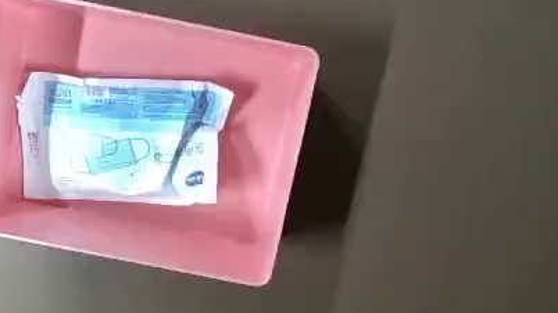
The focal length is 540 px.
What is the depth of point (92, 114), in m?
0.59
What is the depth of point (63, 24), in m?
0.59
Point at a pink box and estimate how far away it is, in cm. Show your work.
Location: (27, 31)
Opposite edges: (102, 255), (150, 16)
Size in the image = √((150 − 102)² + (255 − 16)²) = 244 px
Real size ≈ 26.2 cm
Depth = focal length × real size / size in the image = 540 × 26.2 / 244 = 58.0 cm
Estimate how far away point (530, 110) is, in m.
0.60
